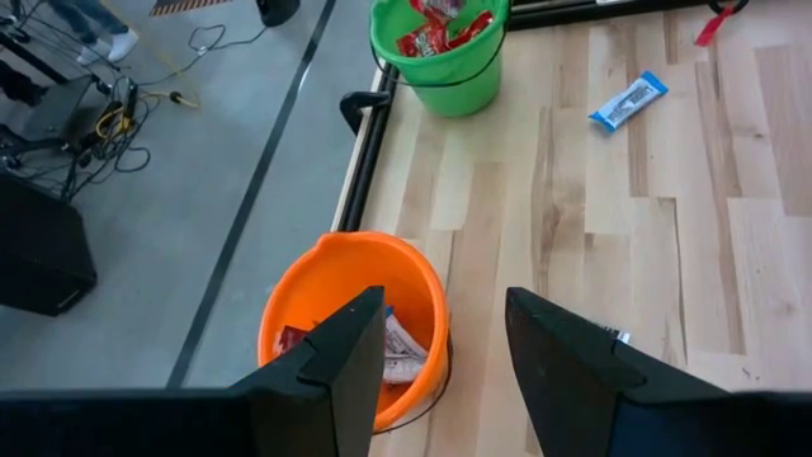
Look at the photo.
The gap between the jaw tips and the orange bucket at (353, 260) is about 291 mm.
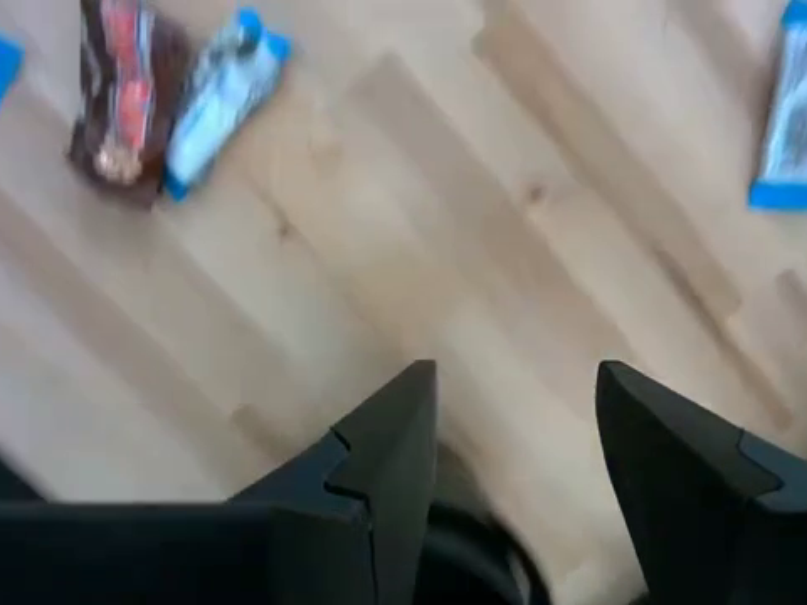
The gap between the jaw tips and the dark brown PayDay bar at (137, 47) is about 220 mm.
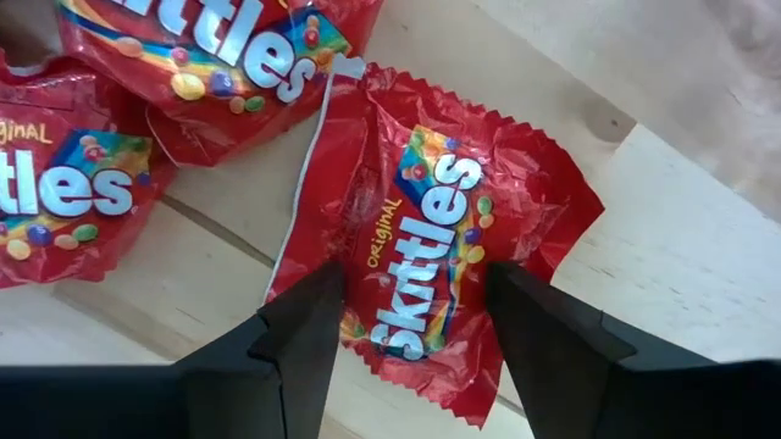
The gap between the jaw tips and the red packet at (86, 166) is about 85 mm.
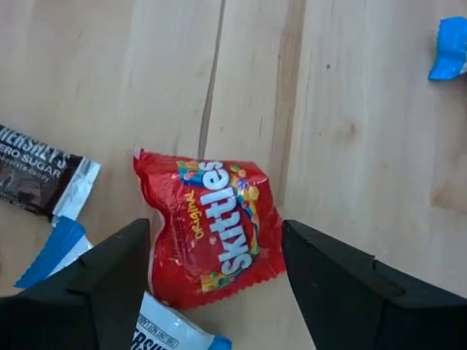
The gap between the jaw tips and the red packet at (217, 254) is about 22 mm.
